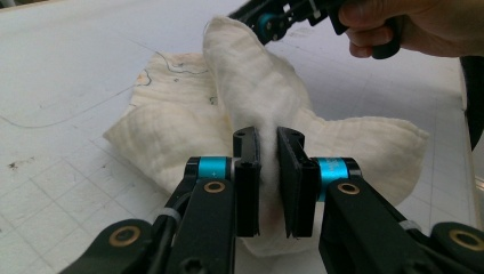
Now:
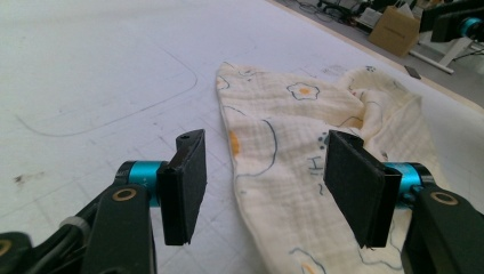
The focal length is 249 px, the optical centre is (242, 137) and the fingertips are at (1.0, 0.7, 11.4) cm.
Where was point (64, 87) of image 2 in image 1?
[41, 86]
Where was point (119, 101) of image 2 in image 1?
[94, 90]
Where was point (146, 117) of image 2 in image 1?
[122, 99]
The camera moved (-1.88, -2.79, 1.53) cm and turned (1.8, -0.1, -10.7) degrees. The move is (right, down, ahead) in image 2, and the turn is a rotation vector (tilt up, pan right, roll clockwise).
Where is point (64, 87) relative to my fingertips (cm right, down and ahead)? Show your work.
Match in image 1: (41, 86)
Lens distortion: small
With the camera's turn undone = (41, 86) rotated by (-1.8, 0.1, 10.7) degrees = (55, 58)
Shift in y = 58 − 87 = -29 px
Pixels from centre = 58 − 137 = -79 px
Depth = (focal length × move down − pixels from centre × move ahead) ÷ shift = (249 × (-2.79) − (-79) × 1.53) ÷ (-29) = (-694.71 − (-120.87)) ÷ (-29) = -573.84 ÷ (-29) = 19.8 cm
Right of the camera = (x − centre x) × depth ÷ focal length = (64 − 242) × 19.8 ÷ 249 = -14.2 cm
Down from the camera = (y − centre y) × depth ÷ focal length = (87 − 137) × 19.8 ÷ 249 = -4.0 cm
From the fingertips = (right, down, depth) − fingertips = (-14.2, -4.0, 19.8) − (1.0, 0.7, 11.4) = (-15.2, -4.7, 8.4) cm
Between the fingers? no
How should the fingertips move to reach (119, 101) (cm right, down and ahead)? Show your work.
Match in image 1: (94, 90)
Lens distortion: small
With the camera's turn undone = (94, 90) rotated by (-1.8, 0.1, 10.7) degrees = (106, 72)
Shift in y = 72 − 101 = -29 px
Pixels from centre = 72 − 137 = -65 px
Depth = (focal length × move down − pixels from centre × move ahead) ÷ shift = (249 × (-2.79) − (-65) × 1.53) ÷ (-29) = (-694.71 − (-99.45)) ÷ (-29) = -595.26 ÷ (-29) = 20.5 cm
Right of the camera = (x − centre x) × depth ÷ focal length = (119 − 242) × 20.5 ÷ 249 = -10.1 cm
Down from the camera = (y − centre y) × depth ÷ focal length = (101 − 137) × 20.5 ÷ 249 = -3.0 cm
From the fingertips = (right, down, depth) − fingertips = (-10.1, -3.0, 20.5) − (1.0, 0.7, 11.4) = (-11.1, -3.7, 9.1) cm
Between the fingers? no
